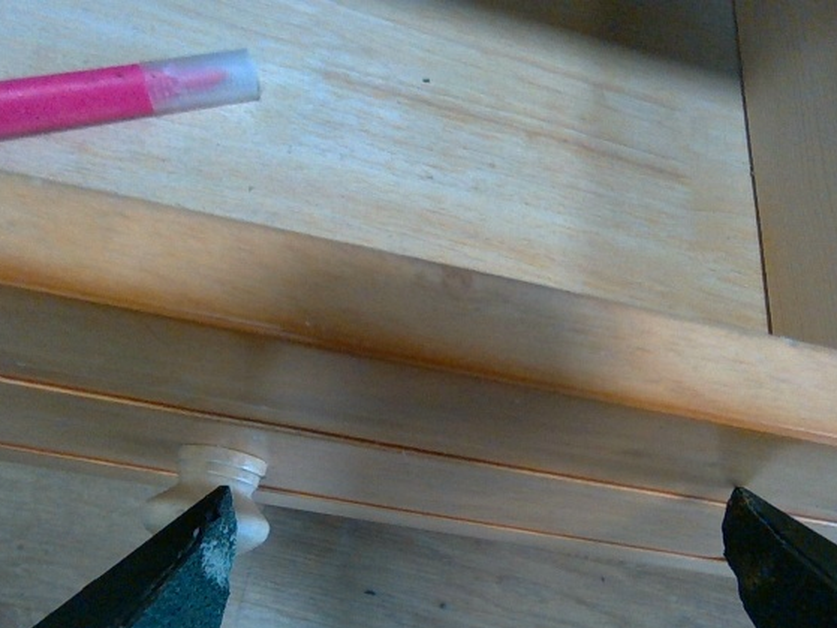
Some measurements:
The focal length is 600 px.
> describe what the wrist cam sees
An open light-wood drawer or tray fills the upper part of the view, with a pink marker with a clear cap lying inside at the left. Below its front edge there's more wood and a pale round knob. Two dark gripper fingers show at the bottom corners, open and not holding anything visible.
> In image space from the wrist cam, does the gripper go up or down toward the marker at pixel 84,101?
Up, in the image.
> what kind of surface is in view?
light-coloured wood, looks like a drawer
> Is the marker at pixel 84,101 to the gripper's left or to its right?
Left, I think.
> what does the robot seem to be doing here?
Probably putting a marker into a drawer or taking it out, though one frame doesn't show which.
